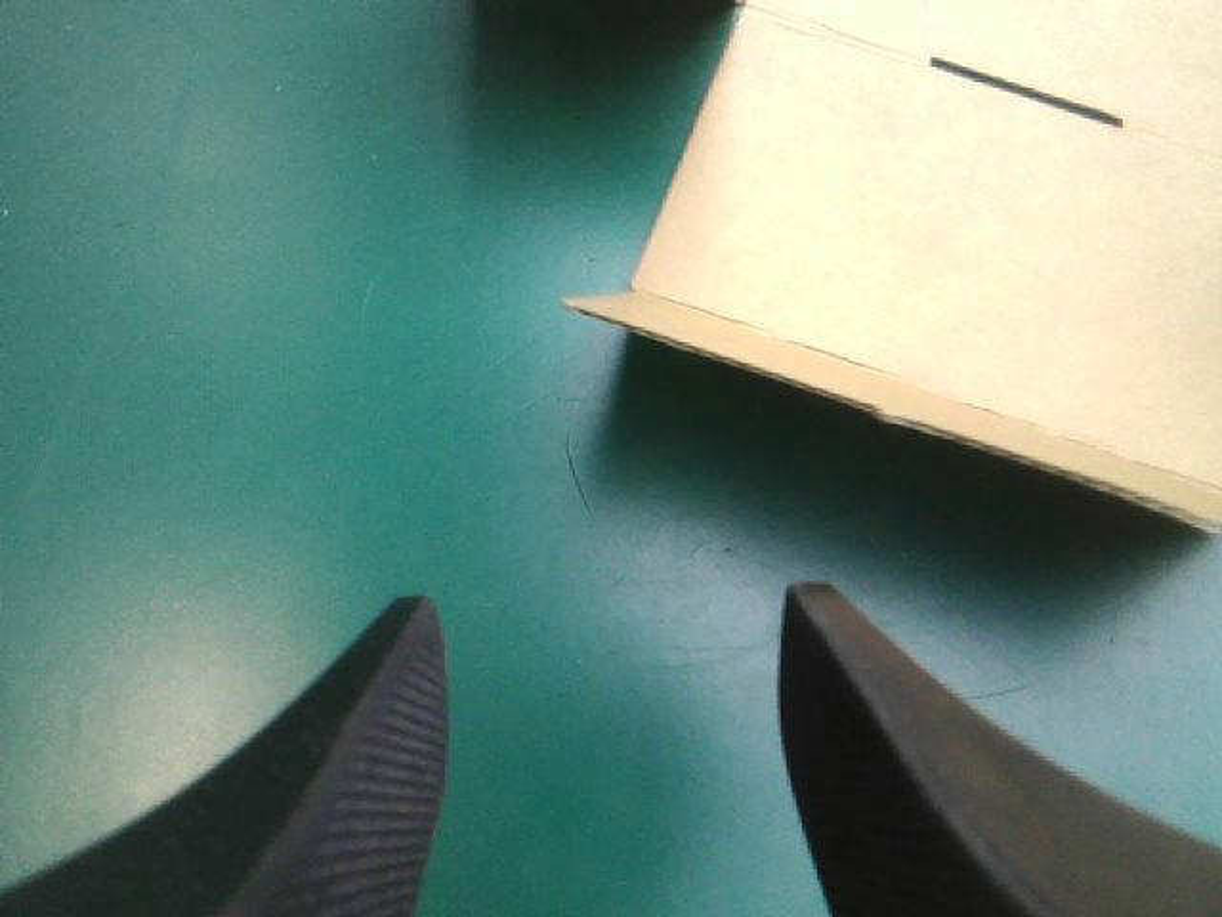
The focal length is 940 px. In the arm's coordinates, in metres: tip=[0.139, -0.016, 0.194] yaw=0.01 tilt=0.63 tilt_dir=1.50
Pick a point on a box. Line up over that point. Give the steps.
Box: at (955, 249)
Going straight down, the gripper lands at: (585, 663)
Offset right in the picture ≈ 0.109 m
Offset up in the picture ≈ 0.113 m
Picture right, in the arm's axes = (cos(yaw), sin(yaw)) = (cos(0.01), sin(0.01)) = (1.000, 0.010)
Picture up, in the arm's axes = (-sin(yaw), cos(yaw)) = (-0.010, 1.000)
Move = offset right × picture right + offset up × picture up = 0.109 × (1.000, 0.010) + 0.113 × (-0.010, 1.000) = (0.108, 0.114) m
New position = tip + move = (0.139, -0.016) + (0.108, 0.114) = (0.247, 0.098) m
Length of the move = √(0.108² + 0.114²) = 0.157 m
Lined up before the move (within 0.02 m)? 0.157 ≥ 0.02, so no
